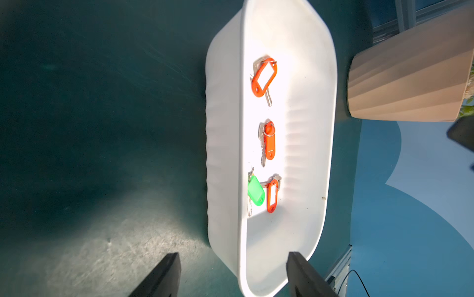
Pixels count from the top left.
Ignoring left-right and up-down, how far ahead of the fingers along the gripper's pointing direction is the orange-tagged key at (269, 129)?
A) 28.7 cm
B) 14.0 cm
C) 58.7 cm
B
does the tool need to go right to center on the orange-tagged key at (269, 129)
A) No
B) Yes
B
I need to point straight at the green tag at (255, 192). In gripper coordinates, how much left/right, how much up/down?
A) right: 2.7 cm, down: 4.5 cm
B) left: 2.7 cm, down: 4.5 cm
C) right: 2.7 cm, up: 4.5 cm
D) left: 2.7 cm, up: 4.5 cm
A
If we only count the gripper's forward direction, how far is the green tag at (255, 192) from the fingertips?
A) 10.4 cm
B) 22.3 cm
A
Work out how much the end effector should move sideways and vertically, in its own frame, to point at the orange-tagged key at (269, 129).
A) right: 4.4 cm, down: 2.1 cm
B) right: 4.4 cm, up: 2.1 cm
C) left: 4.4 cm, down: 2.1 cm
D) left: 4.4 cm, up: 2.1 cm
B
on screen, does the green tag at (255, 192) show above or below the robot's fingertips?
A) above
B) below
A
